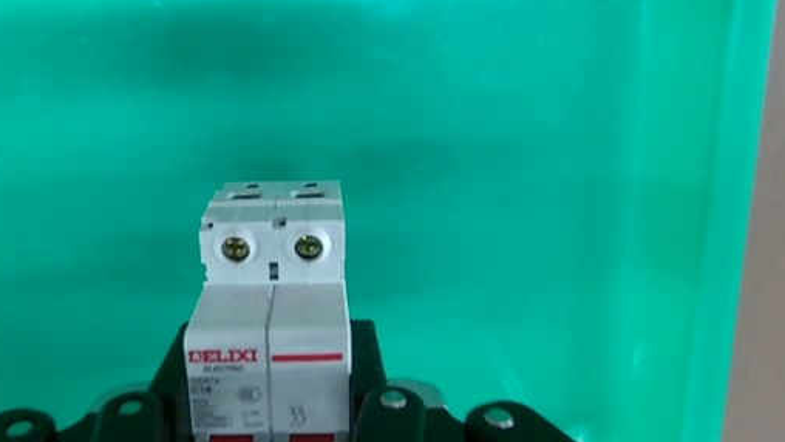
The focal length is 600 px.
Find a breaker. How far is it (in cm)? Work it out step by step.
Location: (269, 326)
Edges: (184, 342), (350, 342)
Apparent size = 350 - 184 = 166 px
True size: about 3.6 cm
Distance = focal length * true size / apparent size = 600 * 3.6 / 166 = 13.0 cm
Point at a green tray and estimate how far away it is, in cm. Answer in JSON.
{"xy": [519, 59], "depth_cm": 21.9}
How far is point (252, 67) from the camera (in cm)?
21.7
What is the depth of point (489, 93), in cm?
22.2
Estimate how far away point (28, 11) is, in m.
0.210
